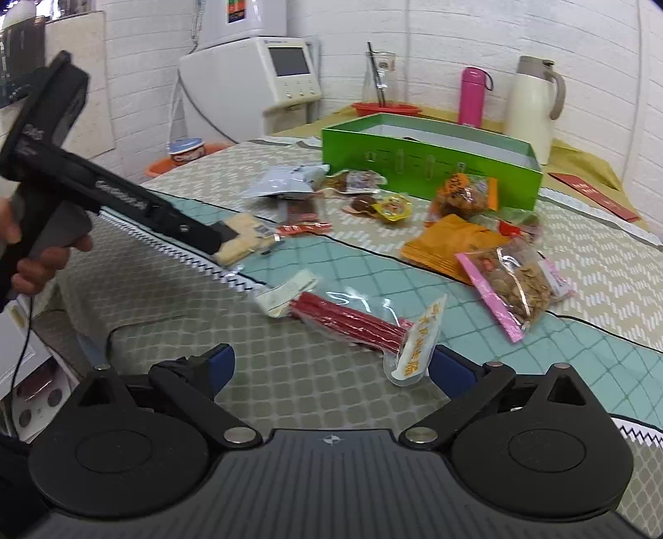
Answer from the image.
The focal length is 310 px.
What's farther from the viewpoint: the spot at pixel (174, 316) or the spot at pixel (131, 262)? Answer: Between the spot at pixel (174, 316) and the spot at pixel (131, 262), the more distant from the lens is the spot at pixel (131, 262).
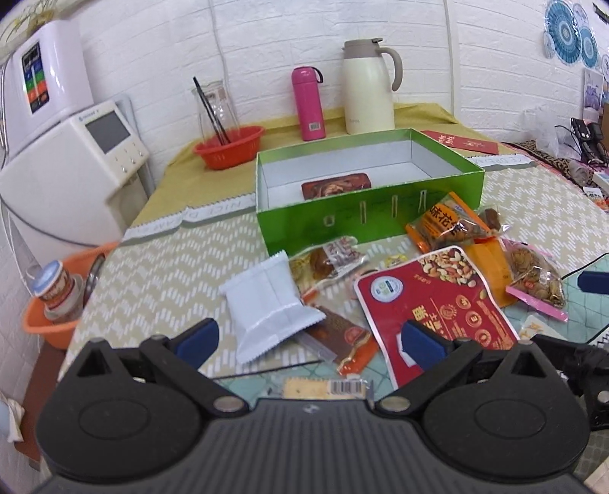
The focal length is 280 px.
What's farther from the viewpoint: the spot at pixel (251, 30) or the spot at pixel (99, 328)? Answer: Between the spot at pixel (251, 30) and the spot at pixel (99, 328), the more distant from the lens is the spot at pixel (251, 30).
